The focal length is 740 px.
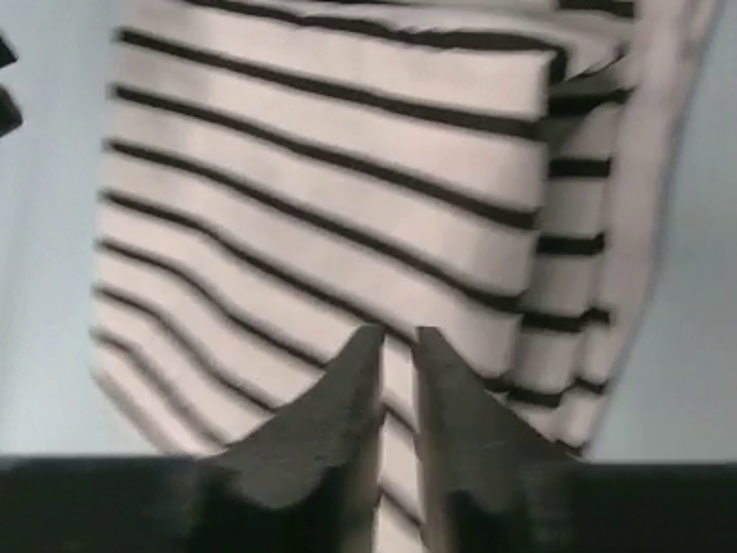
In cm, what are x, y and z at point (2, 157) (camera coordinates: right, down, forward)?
(-21.1, -6.9, 41.5)

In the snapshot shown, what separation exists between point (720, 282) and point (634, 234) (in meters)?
0.025

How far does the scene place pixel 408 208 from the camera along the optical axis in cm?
20.3

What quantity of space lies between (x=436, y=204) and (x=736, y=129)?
0.079 meters

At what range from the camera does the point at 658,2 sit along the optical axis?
170mm

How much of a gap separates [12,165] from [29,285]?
7.0 cm

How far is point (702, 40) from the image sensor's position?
6.75 inches

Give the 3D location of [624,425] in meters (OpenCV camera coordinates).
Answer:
(0.071, 0.041, 0.191)

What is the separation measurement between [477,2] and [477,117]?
0.045m

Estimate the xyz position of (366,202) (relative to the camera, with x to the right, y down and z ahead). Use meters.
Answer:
(0.000, -0.023, 0.214)

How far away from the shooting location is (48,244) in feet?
1.258

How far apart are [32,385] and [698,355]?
359 millimetres

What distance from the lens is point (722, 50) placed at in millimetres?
170

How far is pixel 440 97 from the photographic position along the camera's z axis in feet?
0.630

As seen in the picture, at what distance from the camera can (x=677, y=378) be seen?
18.2 cm

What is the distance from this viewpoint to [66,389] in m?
0.382

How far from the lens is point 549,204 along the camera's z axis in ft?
0.599

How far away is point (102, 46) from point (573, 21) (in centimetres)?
24.5
